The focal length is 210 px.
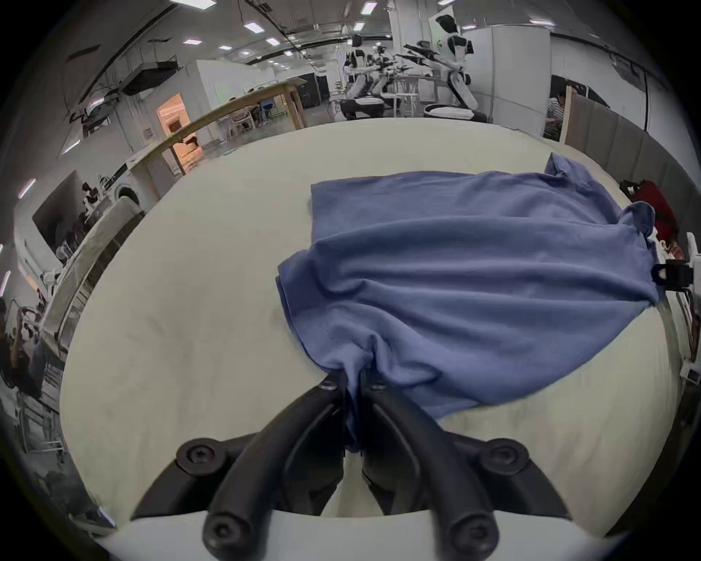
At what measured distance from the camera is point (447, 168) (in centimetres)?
28.5

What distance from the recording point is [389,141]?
40.1 cm

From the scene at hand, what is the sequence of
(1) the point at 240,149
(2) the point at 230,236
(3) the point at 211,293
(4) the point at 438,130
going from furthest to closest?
(1) the point at 240,149 > (4) the point at 438,130 > (2) the point at 230,236 > (3) the point at 211,293

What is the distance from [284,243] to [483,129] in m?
0.825

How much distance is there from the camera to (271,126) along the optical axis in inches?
165.71

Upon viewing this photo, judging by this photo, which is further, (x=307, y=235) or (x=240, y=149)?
(x=240, y=149)

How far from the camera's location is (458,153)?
333 millimetres

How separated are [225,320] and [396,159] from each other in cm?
35.7

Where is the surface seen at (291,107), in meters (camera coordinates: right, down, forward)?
(-0.434, -1.269, 1.122)

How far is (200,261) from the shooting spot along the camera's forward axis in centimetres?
22.9

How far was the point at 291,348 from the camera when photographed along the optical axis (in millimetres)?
142

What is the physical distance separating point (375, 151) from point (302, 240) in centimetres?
28.1

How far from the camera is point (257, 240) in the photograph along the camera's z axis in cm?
22.9

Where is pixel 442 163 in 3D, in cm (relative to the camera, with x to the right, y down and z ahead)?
(16.0, -20.6, 30.0)

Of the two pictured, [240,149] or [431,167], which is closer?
[431,167]

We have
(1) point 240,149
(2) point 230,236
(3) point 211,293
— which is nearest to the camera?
(3) point 211,293

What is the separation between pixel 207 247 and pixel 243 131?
685.8 centimetres

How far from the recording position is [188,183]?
1.846 feet

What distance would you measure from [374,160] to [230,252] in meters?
0.282

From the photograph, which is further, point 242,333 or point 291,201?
point 291,201

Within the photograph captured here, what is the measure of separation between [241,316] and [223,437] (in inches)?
4.07

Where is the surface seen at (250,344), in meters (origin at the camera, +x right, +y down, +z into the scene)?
(-0.079, 0.050, 0.147)

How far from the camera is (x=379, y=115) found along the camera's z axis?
8.769ft
